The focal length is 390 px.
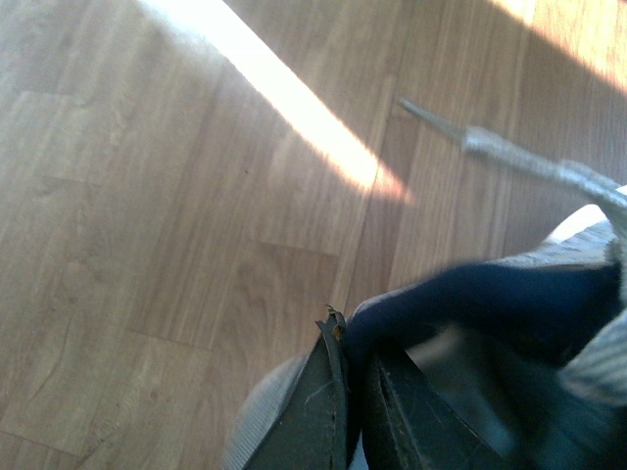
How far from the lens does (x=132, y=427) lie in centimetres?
33.8

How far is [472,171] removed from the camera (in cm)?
32.3

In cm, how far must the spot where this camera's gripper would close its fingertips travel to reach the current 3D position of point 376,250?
22.5

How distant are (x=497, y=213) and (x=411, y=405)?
0.27 m

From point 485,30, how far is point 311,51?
16.6cm

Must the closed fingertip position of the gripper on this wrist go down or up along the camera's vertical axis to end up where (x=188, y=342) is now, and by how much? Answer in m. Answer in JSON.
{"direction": "down", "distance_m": 0.069}

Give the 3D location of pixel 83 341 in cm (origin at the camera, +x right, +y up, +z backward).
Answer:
(-22.3, -9.9, -37.7)

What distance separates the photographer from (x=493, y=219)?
11.95 inches

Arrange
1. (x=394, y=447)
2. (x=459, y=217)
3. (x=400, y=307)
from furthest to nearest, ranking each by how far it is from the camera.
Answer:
1. (x=459, y=217)
2. (x=400, y=307)
3. (x=394, y=447)

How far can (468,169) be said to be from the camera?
324mm

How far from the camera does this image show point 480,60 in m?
0.35

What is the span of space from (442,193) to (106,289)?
1.086 ft

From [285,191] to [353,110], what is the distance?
0.10m

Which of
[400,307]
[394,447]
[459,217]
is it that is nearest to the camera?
[394,447]

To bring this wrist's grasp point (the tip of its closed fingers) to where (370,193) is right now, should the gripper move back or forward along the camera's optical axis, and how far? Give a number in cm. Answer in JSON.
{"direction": "forward", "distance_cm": 23.8}

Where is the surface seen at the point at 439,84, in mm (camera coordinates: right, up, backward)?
(115, 142, -355)

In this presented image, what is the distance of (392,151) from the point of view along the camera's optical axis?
0.35 m

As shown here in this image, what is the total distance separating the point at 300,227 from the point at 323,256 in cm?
3.4

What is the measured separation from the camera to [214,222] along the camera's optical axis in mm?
369

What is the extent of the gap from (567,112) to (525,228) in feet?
0.37

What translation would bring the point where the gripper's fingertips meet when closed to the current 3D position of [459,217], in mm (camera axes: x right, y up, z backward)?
(109, 39, -211)

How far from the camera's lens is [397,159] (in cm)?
34.3

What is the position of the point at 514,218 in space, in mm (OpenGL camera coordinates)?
(155, 16, -299)

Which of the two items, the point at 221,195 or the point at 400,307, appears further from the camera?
the point at 221,195

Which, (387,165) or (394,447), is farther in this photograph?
(387,165)

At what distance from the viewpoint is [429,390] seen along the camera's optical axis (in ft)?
0.24
